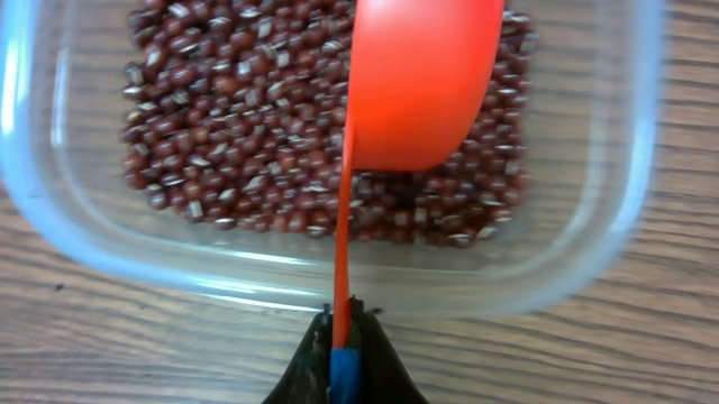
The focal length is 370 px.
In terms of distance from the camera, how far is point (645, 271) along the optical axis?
154mm

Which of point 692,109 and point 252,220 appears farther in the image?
point 692,109

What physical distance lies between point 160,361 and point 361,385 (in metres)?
0.129

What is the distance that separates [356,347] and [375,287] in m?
0.081

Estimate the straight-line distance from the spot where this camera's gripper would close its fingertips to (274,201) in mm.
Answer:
54

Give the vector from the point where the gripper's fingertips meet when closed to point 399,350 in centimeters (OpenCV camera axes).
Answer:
(1.8, 2.9, 6.0)

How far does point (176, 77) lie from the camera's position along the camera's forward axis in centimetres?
12.1

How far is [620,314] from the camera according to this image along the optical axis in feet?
0.505

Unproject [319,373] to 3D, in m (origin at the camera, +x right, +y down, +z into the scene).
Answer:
(-0.006, 0.030, 0.063)

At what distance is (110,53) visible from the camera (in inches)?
6.41

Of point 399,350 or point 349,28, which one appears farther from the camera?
point 399,350

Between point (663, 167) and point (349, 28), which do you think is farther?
point (663, 167)

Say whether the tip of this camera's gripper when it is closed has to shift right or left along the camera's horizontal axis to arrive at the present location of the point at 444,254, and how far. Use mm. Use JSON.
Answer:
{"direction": "right", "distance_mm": 38}

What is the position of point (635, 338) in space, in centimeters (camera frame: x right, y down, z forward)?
(11.8, 5.9, 15.4)

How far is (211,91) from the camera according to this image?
125 mm

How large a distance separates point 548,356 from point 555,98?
11.1 cm

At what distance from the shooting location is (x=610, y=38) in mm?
158

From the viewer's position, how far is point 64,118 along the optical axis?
162 millimetres

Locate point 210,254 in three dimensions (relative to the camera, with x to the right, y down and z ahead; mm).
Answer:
(-63, 23, 158)

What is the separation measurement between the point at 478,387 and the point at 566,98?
0.428 feet

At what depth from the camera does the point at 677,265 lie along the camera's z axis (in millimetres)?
154

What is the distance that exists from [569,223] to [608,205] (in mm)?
19

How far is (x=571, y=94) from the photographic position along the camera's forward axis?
0.157 meters

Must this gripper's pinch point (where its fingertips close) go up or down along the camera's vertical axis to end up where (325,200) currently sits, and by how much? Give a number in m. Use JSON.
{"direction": "up", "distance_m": 0.035}

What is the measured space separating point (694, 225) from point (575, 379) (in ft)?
0.274
